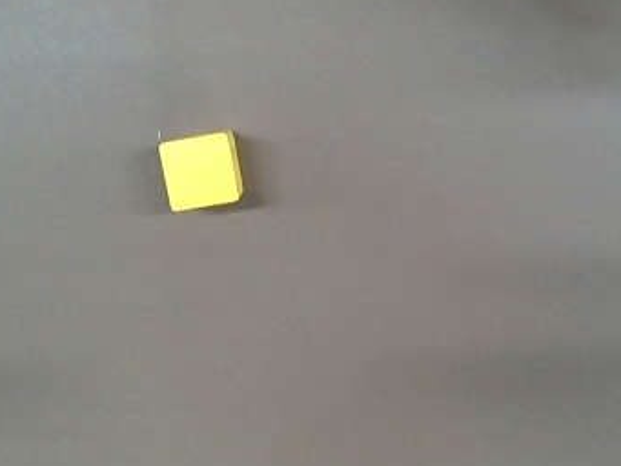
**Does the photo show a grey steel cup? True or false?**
false

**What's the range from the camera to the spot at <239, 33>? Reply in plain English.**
It's about 52.6 cm away.

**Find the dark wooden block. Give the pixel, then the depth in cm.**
I can't tell, because I don't see any dark wooden block.

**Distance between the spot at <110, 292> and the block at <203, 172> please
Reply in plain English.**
Around 14.2 cm, point to point.

